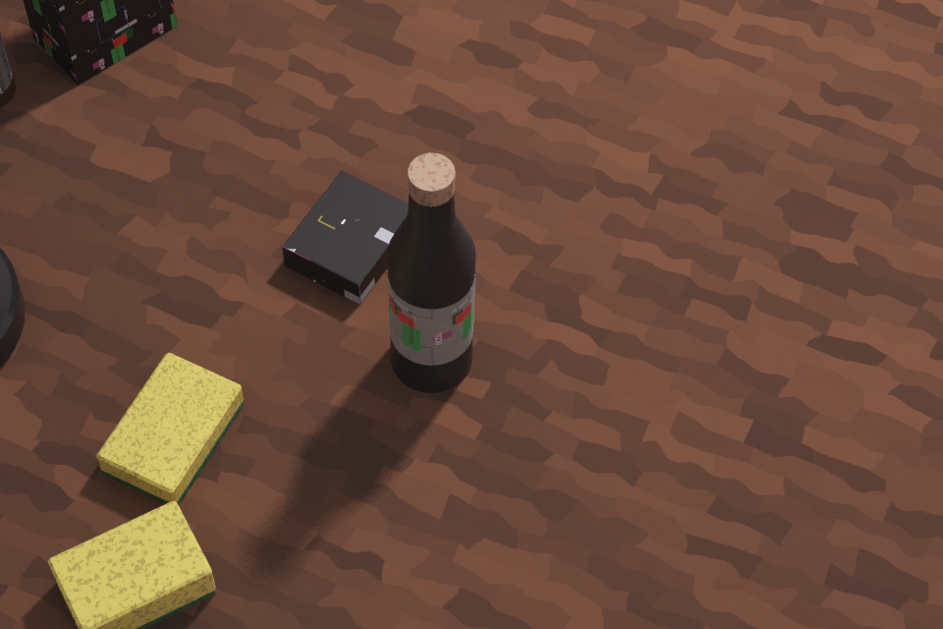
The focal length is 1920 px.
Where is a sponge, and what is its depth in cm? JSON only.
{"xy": [171, 429], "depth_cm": 134.6}
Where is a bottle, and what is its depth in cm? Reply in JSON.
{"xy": [431, 283], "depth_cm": 127.5}
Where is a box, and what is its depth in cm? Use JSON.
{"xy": [346, 237], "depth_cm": 143.3}
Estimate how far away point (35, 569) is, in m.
1.32
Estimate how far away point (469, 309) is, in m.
1.33
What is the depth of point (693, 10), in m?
1.59
